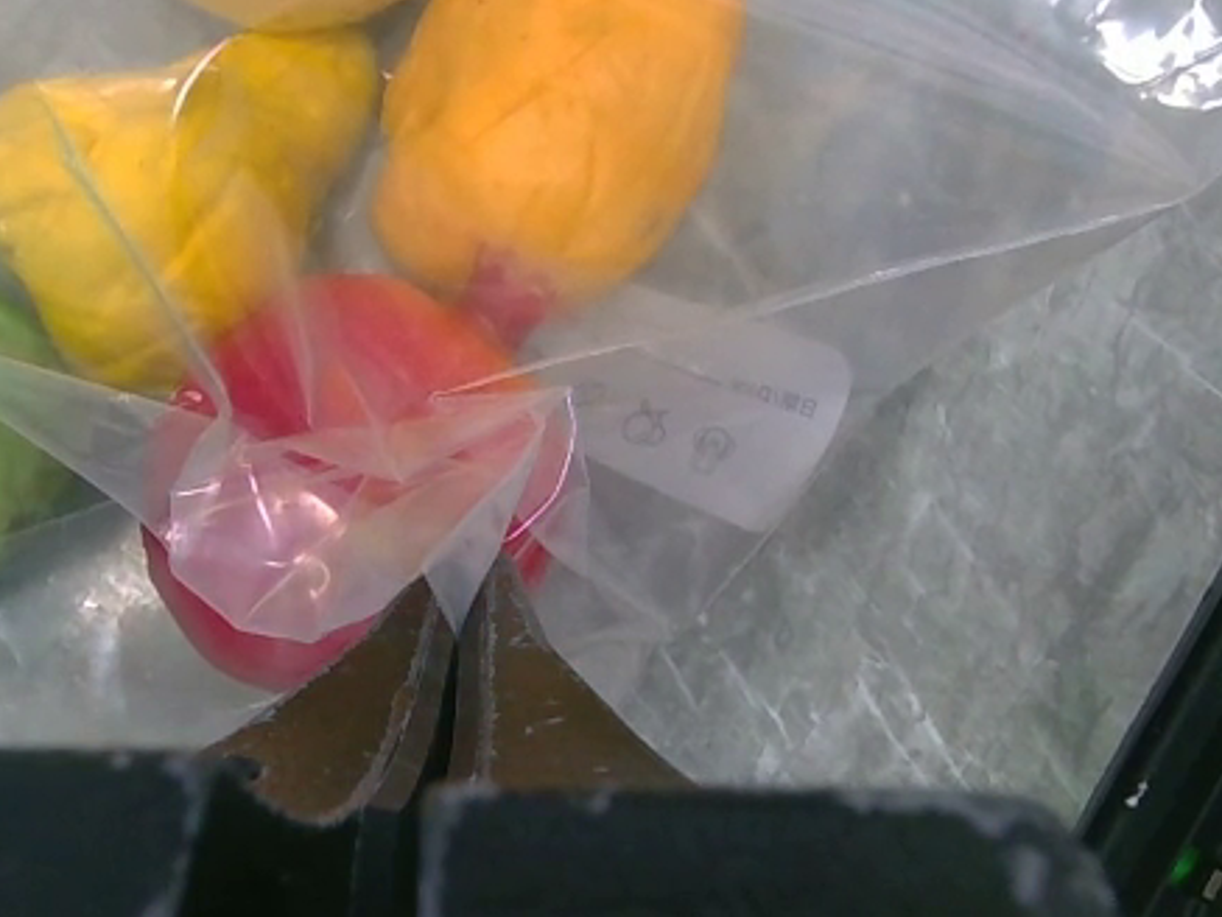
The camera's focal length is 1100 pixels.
the yellow fruit at column 146, row 199 longest dimension: 7.1 cm
object width the yellow fruit at column 146, row 199: 4.8 cm
the red apple at column 345, row 353 depth (from camera): 19.2 cm
